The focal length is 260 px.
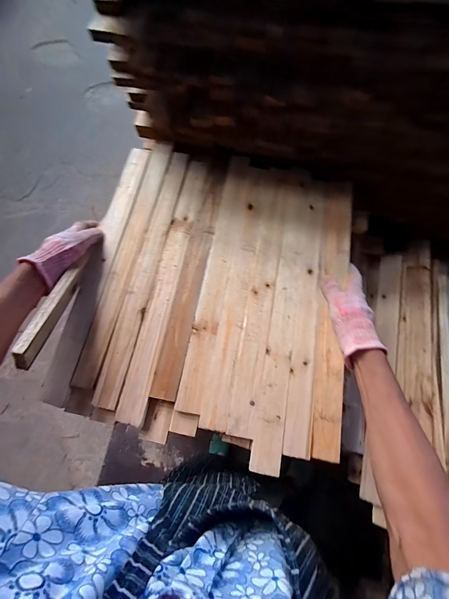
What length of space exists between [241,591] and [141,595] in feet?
0.271

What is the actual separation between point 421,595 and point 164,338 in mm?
378

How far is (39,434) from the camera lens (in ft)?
5.774

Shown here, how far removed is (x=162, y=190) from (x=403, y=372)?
586 millimetres

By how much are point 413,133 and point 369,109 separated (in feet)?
0.294

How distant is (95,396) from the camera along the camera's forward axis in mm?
401

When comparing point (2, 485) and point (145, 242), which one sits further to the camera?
point (145, 242)

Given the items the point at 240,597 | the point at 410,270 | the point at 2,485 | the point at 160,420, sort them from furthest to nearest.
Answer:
the point at 410,270
the point at 160,420
the point at 2,485
the point at 240,597

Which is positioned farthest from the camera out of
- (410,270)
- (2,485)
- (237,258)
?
(410,270)

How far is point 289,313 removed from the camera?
44.4 cm

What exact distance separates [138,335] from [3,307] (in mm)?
176

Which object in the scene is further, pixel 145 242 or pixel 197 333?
pixel 145 242

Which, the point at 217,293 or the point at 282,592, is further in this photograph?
the point at 217,293

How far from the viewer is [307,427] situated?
0.392m

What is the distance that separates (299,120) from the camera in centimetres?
46.2

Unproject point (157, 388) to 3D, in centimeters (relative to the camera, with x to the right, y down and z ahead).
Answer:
(-10.3, 13.7, 40.7)

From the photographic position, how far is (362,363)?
376 millimetres

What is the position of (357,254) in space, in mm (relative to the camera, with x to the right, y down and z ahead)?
(273, -92, 540)

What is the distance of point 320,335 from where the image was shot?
1.419 feet

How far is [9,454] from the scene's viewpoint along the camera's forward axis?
1.714m

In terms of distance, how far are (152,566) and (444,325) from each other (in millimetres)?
605

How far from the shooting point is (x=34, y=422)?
176.8 cm

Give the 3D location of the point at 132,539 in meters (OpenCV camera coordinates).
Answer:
(-0.079, 0.207, 0.228)
